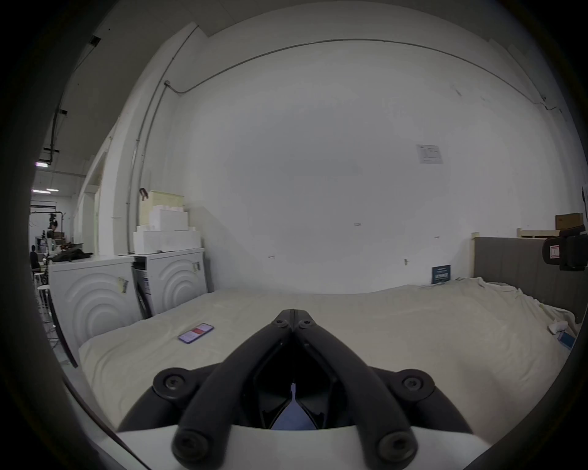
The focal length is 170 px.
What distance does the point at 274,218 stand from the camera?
130.3cm

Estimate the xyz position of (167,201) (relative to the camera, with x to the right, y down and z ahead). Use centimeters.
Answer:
(-107.2, -28.8, 119.6)

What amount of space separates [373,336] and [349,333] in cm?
9.7

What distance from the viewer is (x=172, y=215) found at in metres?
1.102

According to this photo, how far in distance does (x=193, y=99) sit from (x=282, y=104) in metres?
1.412

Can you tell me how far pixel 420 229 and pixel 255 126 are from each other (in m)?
1.585

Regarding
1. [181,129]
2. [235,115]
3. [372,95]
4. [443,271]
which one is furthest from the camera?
[181,129]

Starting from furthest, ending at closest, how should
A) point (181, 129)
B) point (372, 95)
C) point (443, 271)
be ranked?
point (181, 129), point (372, 95), point (443, 271)

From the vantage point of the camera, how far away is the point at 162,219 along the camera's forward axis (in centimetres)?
99.7

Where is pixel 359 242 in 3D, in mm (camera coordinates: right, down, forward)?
(445, 46, 1147)

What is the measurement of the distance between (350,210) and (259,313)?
0.877 meters

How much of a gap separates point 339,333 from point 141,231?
4.113ft

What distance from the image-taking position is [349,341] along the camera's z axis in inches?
21.39

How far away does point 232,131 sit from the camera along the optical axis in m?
1.394

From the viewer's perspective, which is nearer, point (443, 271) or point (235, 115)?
point (443, 271)

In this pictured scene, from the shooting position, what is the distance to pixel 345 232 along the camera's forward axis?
117.1 cm

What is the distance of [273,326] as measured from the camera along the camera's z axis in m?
0.086

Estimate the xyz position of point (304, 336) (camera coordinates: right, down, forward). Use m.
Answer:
(0.005, 0.050, 0.077)

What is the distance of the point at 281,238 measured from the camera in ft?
4.240

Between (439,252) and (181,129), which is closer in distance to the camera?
(439,252)

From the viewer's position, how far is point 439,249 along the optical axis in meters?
0.986

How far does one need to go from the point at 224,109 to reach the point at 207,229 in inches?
50.63
